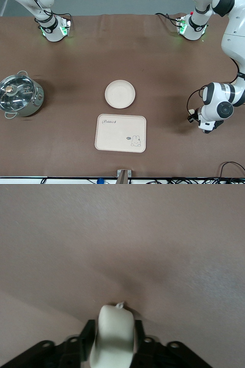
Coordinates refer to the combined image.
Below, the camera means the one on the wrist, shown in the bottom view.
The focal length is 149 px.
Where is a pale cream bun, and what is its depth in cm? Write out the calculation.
Location: (114, 337)
Edge pixels: (96, 334), (134, 337)
Span in the image = √((134 − 96)² + (337 − 334)²) = 38 px
Real span ≈ 3.5 cm
Depth = focal length × real span ÷ span in the image = 149 × 3.5 ÷ 38 = 13.7 cm
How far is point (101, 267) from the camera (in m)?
0.148
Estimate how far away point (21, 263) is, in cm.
15.5
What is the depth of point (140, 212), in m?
0.131
